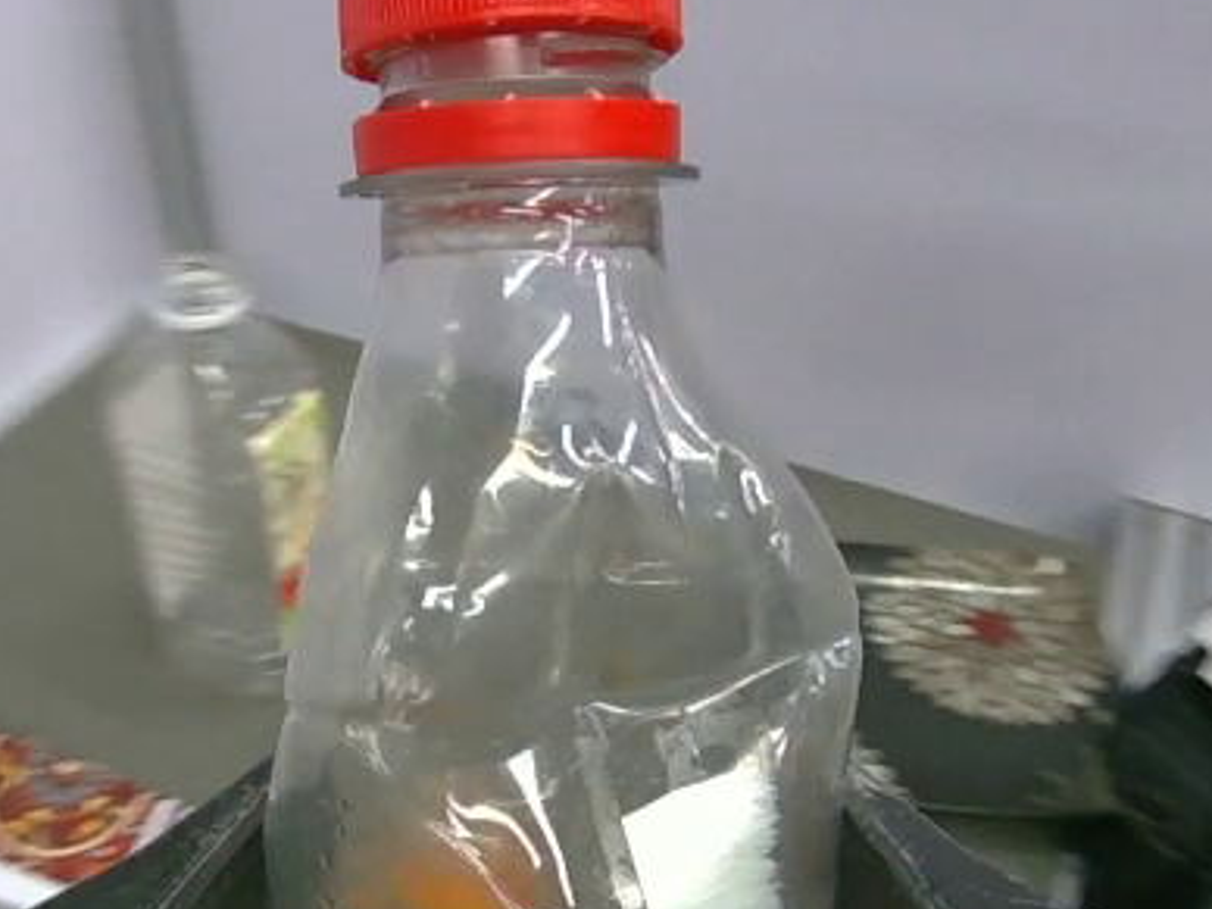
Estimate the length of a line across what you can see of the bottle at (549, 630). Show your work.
True size ≈ 5.2 cm
Endpoints: (301, 611), (856, 655)
Size in pixels = √((856 - 301)² + (655 - 611)²) = 557 px
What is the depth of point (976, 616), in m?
0.704
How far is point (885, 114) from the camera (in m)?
0.690
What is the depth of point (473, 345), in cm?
10.6
